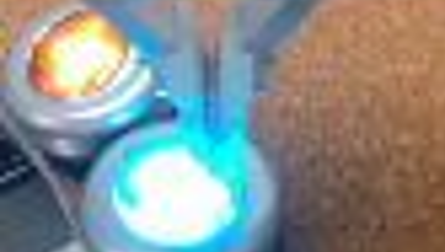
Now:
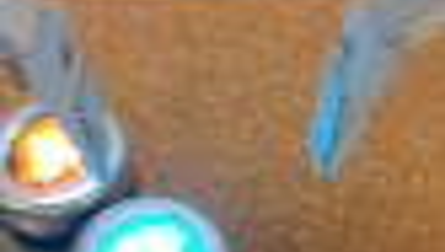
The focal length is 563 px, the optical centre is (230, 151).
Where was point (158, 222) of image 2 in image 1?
[189, 146]
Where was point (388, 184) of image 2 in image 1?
out of view
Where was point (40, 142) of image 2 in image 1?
[68, 46]
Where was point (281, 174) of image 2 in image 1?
[365, 105]
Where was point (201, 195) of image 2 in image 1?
[261, 126]
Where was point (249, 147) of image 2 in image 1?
[327, 71]
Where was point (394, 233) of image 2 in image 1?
out of view
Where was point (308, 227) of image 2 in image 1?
[393, 173]
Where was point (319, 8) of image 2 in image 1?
out of view
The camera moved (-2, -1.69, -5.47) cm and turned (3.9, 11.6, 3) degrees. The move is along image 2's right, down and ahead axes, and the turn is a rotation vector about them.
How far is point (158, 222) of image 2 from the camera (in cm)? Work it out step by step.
Same point in image 1: (189, 146)
Lens distortion: small
Corrected for the turn = (189, 146) rotated by (-3.9, -11.6, -3) degrees = (72, 190)
Shift in x = 72 − 158 = -86 px
Pixels from centre = 72 − 230 = -158 px
Depth = (focal length × move right − pixels from centre × move ahead) / shift = (563 × (-2) − (-158) × (-5.47)) / (-86) = (-1126 − 864.26) / (-86) = -1990.26 / (-86) = 23.1 cm
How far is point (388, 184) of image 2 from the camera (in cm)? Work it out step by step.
Same point in image 1: out of view, so can't triangulate
Depth ≈ 29.7 cm
